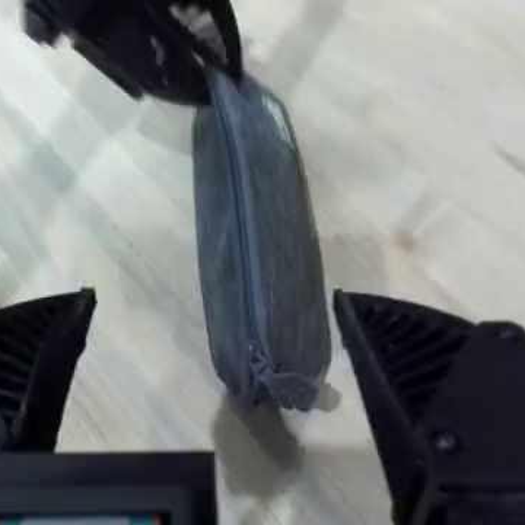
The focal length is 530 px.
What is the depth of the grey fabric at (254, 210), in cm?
32.9
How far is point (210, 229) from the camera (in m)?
0.342
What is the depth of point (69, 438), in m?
0.410
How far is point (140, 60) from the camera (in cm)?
30.8
